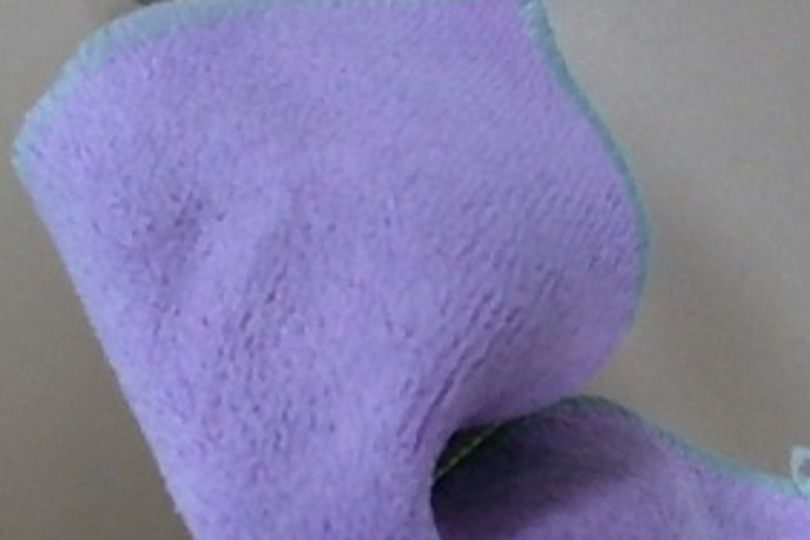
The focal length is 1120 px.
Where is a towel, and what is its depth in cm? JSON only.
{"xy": [337, 208], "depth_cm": 16.2}
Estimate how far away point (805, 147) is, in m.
0.46
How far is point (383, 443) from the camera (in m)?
0.15
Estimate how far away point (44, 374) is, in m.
0.52
